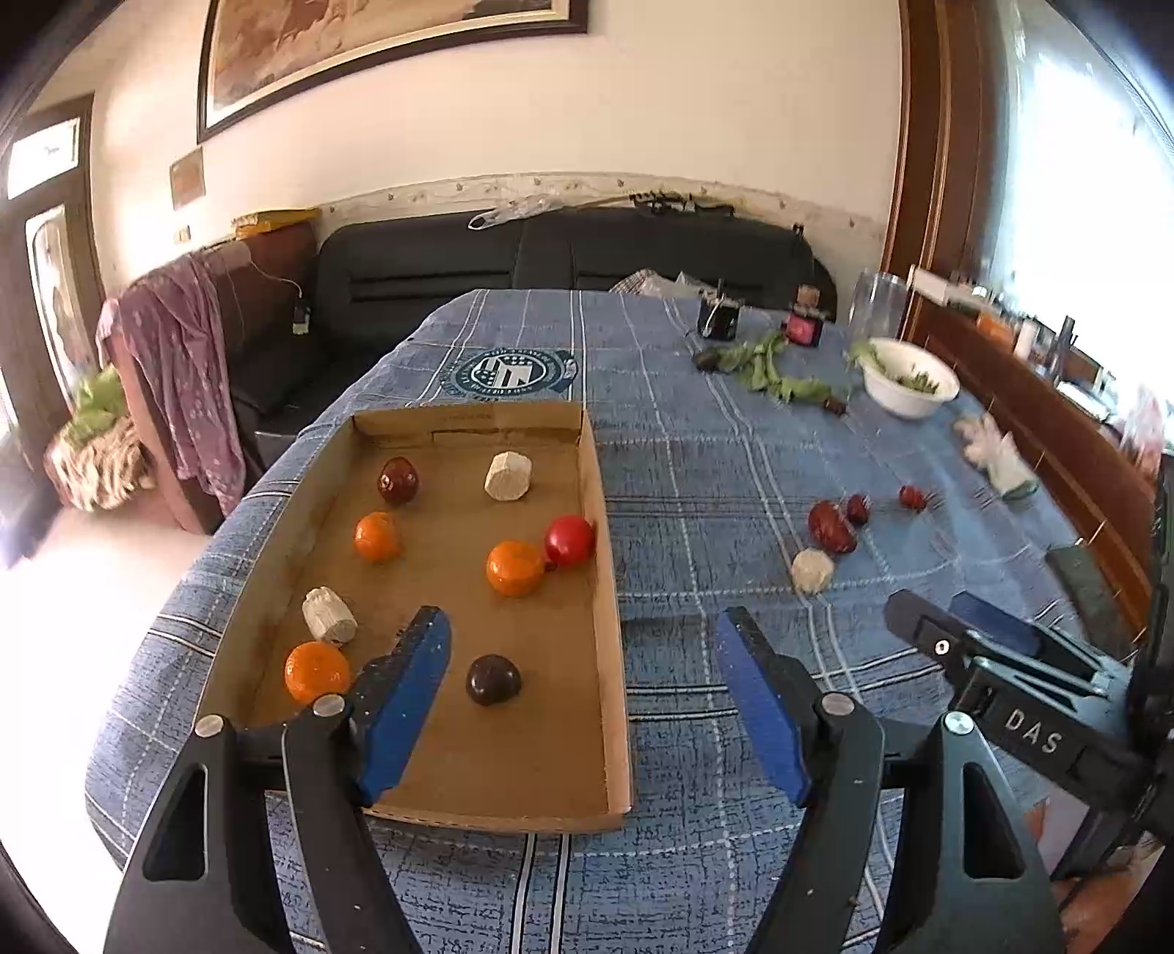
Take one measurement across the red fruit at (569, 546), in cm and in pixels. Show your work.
Actual span ≈ 3.2 cm
Opposite edges: (569, 514), (569, 568)
Span in pixels = 568 - 514 = 54 px
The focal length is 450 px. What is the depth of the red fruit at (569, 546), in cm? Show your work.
Depth = focal length · actual span / span in pixels = 450 · 3.2 / 54 = 26.7 cm
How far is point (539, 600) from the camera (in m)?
0.253
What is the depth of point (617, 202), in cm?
130.6
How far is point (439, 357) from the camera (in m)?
0.514
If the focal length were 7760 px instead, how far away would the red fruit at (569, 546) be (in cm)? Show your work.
Depth = focal length · actual span / span in pixels = 7760 · 3.2 / 54 = 459.9 cm
